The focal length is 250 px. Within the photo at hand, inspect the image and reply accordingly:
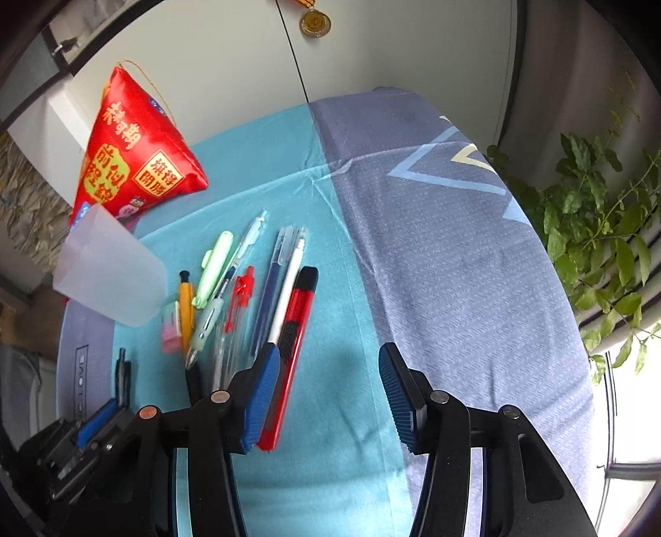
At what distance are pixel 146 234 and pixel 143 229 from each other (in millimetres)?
17

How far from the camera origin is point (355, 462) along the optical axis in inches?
4.55

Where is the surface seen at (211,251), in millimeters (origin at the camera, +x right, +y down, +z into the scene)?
(-95, -25, 191)

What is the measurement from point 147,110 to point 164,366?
0.877 feet

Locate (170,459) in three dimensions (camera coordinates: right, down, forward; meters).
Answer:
(-0.049, 0.055, 0.054)

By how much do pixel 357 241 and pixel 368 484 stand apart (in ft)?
0.523

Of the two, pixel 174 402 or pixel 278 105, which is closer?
pixel 174 402

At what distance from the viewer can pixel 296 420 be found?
13.4 centimetres

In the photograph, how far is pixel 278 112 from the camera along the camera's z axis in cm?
30.3

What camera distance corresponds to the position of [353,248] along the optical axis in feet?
0.583

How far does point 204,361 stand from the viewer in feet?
0.527

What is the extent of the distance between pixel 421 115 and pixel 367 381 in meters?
0.290

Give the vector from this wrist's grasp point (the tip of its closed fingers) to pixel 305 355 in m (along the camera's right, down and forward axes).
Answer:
(-0.015, 0.008, 0.022)

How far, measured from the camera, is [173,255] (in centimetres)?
21.4

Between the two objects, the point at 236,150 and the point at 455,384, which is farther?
the point at 236,150

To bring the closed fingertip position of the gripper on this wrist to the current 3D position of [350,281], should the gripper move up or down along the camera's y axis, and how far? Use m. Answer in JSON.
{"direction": "up", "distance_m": 0.037}

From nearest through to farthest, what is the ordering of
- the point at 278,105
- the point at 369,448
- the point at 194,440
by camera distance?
the point at 194,440 → the point at 369,448 → the point at 278,105

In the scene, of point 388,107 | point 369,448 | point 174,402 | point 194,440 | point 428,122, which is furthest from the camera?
point 388,107

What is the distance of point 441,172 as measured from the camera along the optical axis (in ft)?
0.636

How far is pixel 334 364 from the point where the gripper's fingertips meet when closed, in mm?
21

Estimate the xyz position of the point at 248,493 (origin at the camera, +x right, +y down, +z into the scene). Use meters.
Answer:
(-0.051, 0.133, 0.114)

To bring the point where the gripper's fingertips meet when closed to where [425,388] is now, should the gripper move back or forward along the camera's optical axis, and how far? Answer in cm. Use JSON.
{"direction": "back", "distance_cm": 4.9}

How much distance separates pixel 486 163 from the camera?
0.192 meters

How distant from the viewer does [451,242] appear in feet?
0.541

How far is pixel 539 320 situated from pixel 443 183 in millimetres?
134

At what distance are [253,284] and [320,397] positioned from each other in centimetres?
9.2

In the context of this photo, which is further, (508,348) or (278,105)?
(278,105)
